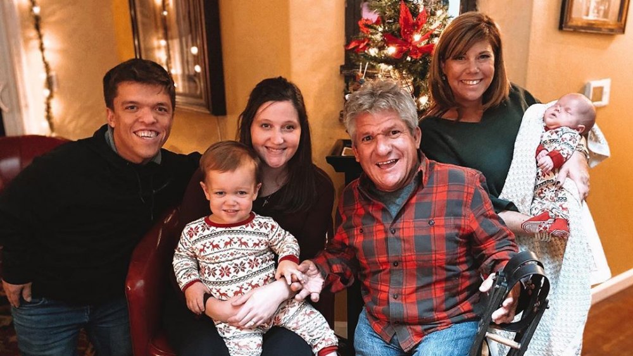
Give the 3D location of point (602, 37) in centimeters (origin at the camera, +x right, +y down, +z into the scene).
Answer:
(148, -73, 244)

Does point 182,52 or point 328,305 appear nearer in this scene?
point 328,305

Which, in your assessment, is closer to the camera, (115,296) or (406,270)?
(406,270)

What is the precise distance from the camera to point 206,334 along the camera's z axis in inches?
57.9

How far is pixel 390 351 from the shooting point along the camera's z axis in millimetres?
1482

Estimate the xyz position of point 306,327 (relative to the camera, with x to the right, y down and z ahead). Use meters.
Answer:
(-0.03, 0.48, 1.49)

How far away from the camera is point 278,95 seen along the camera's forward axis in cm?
159

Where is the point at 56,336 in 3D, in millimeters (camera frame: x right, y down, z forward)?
(-934, 567, 1682)

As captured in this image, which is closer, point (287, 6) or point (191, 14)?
point (287, 6)

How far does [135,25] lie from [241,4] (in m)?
1.04

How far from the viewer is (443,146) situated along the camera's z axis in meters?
1.63

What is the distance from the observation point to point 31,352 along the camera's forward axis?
167 centimetres

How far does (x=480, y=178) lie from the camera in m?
1.47

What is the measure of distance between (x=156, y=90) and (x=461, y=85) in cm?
105

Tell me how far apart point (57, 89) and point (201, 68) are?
135cm

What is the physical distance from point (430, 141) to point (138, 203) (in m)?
1.07

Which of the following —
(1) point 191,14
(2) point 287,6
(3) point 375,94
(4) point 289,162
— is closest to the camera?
(3) point 375,94

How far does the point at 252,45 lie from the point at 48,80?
5.63 ft

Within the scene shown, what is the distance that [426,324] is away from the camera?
1.43 metres

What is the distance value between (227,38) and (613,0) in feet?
6.55

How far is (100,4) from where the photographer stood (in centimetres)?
334

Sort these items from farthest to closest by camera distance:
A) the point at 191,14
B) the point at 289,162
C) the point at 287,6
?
the point at 191,14 → the point at 287,6 → the point at 289,162

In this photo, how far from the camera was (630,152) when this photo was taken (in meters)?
2.69
